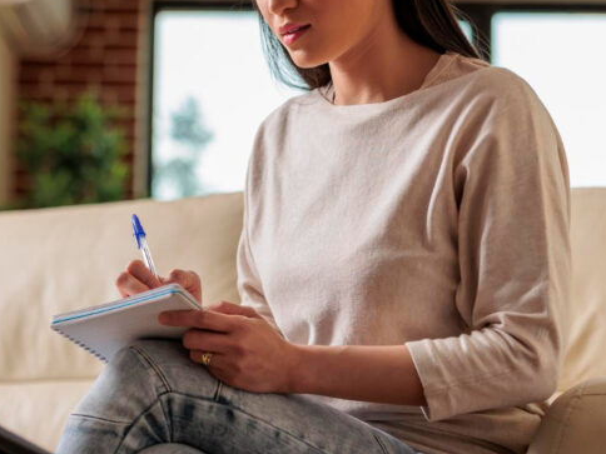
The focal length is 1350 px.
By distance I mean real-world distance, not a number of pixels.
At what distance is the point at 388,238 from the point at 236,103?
482 centimetres

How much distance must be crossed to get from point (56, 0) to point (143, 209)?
11.8ft

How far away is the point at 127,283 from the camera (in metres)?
1.44

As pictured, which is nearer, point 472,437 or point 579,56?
point 472,437

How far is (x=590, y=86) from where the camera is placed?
6172 millimetres

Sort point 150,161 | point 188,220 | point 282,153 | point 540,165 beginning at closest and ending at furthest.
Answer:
point 540,165 → point 282,153 → point 188,220 → point 150,161

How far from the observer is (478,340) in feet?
4.45

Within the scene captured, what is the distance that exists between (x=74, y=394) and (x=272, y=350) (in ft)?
3.42

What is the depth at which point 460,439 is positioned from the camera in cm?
145

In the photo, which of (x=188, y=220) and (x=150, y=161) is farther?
(x=150, y=161)

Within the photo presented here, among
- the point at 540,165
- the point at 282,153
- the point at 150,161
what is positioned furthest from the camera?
the point at 150,161

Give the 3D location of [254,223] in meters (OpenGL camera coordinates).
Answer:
(-0.06, 0.00, -1.73)

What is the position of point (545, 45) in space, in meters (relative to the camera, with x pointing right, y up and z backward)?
(1.10, 0.82, -6.23)

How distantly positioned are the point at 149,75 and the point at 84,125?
51 centimetres

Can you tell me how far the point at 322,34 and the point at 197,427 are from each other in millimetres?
540

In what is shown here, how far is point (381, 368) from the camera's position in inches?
52.8

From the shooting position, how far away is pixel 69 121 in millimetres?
6075

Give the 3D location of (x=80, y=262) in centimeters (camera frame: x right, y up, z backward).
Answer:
(-39, -6, -238)

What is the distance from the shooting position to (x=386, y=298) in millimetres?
1475

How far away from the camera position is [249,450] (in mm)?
1242

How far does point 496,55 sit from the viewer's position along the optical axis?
6264 millimetres

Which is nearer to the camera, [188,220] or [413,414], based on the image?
[413,414]

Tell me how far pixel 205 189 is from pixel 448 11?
462 centimetres
